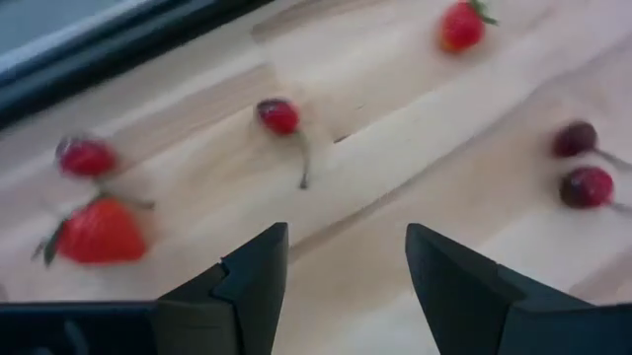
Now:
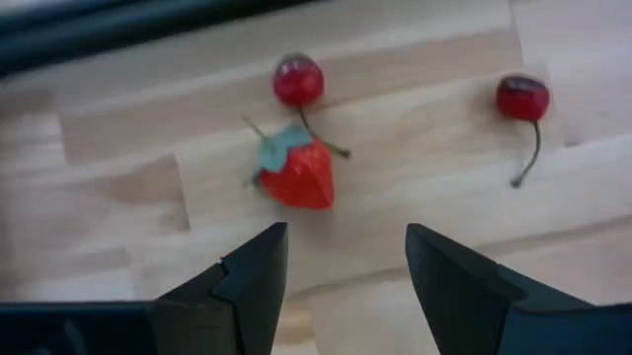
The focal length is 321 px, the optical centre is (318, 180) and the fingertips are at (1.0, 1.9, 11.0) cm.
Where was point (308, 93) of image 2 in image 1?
[92, 164]
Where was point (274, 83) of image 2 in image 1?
[61, 164]
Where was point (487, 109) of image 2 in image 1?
[263, 132]
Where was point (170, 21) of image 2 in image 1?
out of view
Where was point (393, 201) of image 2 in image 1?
[202, 232]
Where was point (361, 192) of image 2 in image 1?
[172, 234]
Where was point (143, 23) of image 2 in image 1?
out of view
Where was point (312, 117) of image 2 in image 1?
[114, 182]
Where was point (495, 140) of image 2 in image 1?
[278, 154]
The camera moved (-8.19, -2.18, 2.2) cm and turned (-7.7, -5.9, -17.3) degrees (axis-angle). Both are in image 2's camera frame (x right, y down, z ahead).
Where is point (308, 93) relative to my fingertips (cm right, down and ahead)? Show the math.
Same point in image 1: (92, 164)
Lens distortion: small
Corrected for the turn = (92, 164) rotated by (7.7, 5.9, 17.3) degrees = (153, 63)
Shift in x = 153 - 308 = -155 px
Pixels from centre = 153 - 318 = -165 px
Depth = (focal length * move right - pixels from centre * move ahead) / shift = (321 * (-8.19) - (-165) * 2.2) / (-155) = (-2628.99 - (-363)) / (-155) = -2265.99 / (-155) = 14.6 cm
Right of the camera = (x - centre x) * depth / focal length = (308 - 318) * 14.6 / 321 = -0.5 cm
Down from the camera = (y - centre y) * depth / focal length = (93 - 180) * 14.6 / 321 = -4.0 cm
Offset = (right, down, depth) - fingertips = (-0.5, -4.0, 14.6) - (1.0, 1.9, 11.0) = (-1.5, -5.9, 3.6) cm
Would the fingertips close on that exact spot? no
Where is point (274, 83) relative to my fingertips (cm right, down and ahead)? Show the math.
Same point in image 1: (61, 164)
Lens distortion: small
Corrected for the turn = (61, 164) rotated by (7.7, 5.9, 17.3) degrees = (126, 55)
Shift in x = 126 - 274 = -148 px
Pixels from centre = 126 - 318 = -192 px
Depth = (focal length * move right - pixels from centre * move ahead) / shift = (321 * (-8.19) - (-192) * 2.2) / (-148) = (-2628.99 - (-422.4)) / (-148) = -2206.59 / (-148) = 14.9 cm
Right of the camera = (x - centre x) * depth / focal length = (274 - 318) * 14.9 / 321 = -2.0 cm
Down from the camera = (y - centre y) * depth / focal length = (83 - 180) * 14.9 / 321 = -4.5 cm
Offset = (right, down, depth) - fingertips = (-2.0, -4.5, 14.9) - (1.0, 1.9, 11.0) = (-3.0, -6.4, 3.9) cm
Would the fingertips close on that exact spot? no
